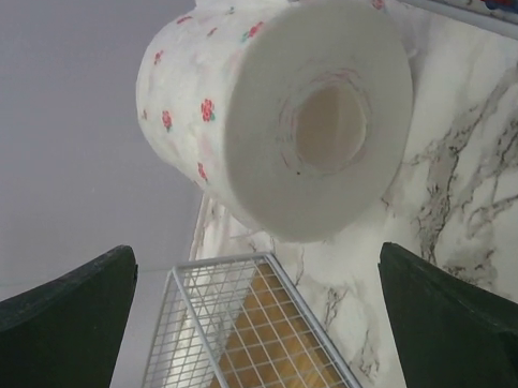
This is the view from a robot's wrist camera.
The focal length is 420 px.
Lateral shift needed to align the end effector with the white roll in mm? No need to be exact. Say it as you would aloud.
Right by seven millimetres
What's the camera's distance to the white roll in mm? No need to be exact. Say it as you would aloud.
One hundred sixty-nine millimetres
